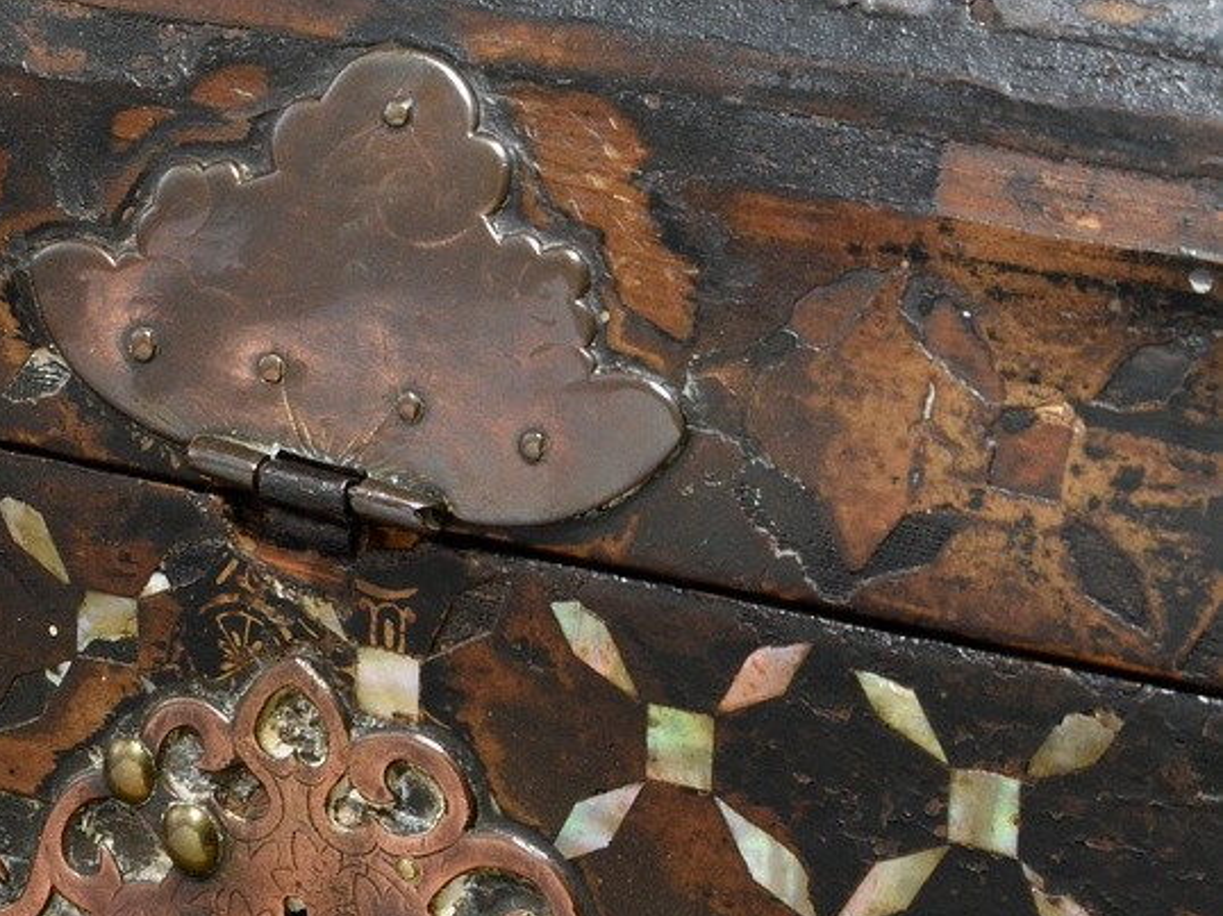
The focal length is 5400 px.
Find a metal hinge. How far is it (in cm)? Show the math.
Position in the image: (362, 317)
Edge pixels: (55, 235), (678, 407)
Size in the image = √((678 − 55)² + (407 − 235)²) = 646 px
Physical size ≈ 8.2 cm
Depth = focal length × physical size / size in the image = 5400 × 8.2 / 646 = 68.5 cm
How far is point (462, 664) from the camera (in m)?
0.694
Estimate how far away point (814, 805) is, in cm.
67.1
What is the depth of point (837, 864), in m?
0.672
